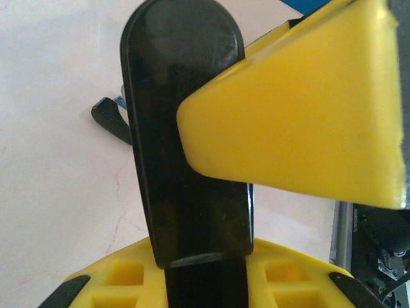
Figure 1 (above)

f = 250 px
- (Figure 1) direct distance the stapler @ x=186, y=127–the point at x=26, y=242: 0.23 m
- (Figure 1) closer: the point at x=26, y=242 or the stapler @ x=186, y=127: the stapler @ x=186, y=127
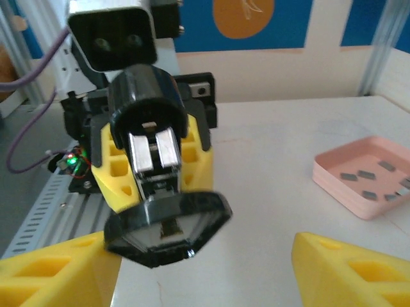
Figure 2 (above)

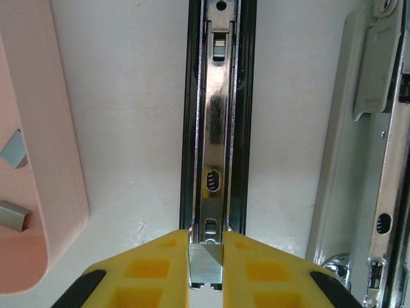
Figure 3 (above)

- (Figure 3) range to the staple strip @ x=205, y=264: 0.10 m
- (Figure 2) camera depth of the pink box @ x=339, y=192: 0.40 m
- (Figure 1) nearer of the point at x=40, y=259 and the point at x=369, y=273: the point at x=40, y=259
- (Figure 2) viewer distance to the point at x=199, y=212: 0.07 m
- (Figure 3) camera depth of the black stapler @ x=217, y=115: 0.10 m
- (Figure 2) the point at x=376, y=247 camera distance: 0.34 m
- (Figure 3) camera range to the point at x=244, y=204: 0.13 m
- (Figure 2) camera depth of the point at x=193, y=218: 0.07 m
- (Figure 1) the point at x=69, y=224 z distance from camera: 0.23 m
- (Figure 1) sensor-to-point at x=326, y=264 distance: 0.07 m
